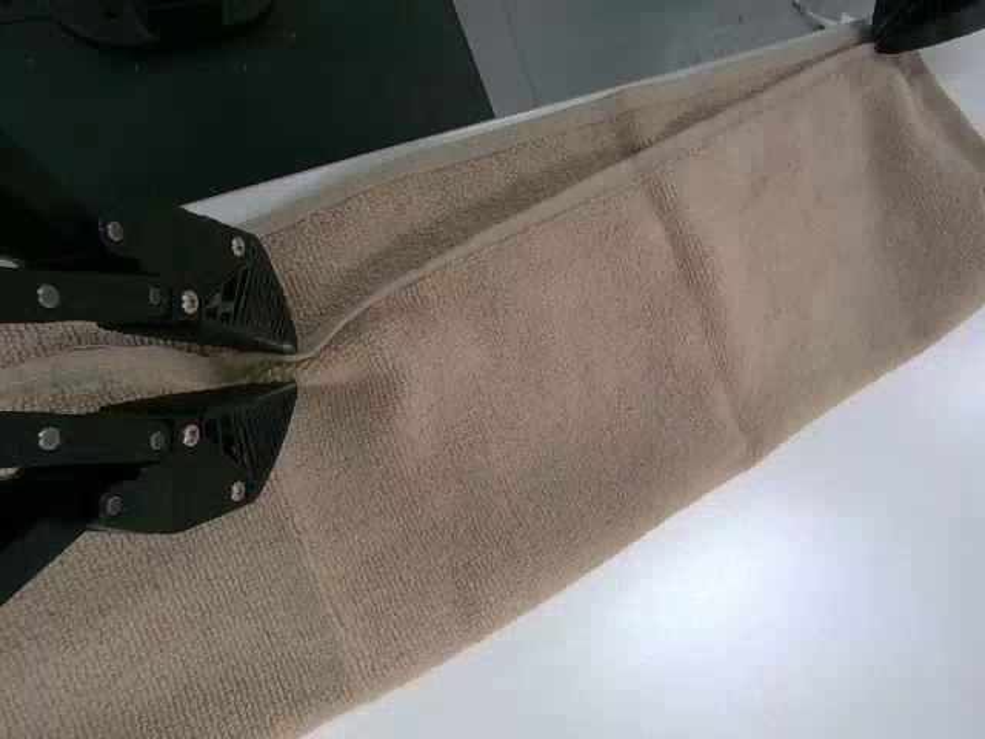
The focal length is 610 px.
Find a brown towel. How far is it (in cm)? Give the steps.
Pixel: (573, 314)
Edge pixels: (373, 172), (558, 589)
Apparent span = sqrt((558 - 373)^2 + (589 - 172)^2) = 456 px
True span ≈ 17.7 cm
Depth = focal length * true span / apparent span = 610 * 17.7 / 456 = 23.7 cm
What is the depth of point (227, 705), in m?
0.199
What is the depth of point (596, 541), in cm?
25.1
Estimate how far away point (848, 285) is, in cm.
30.7
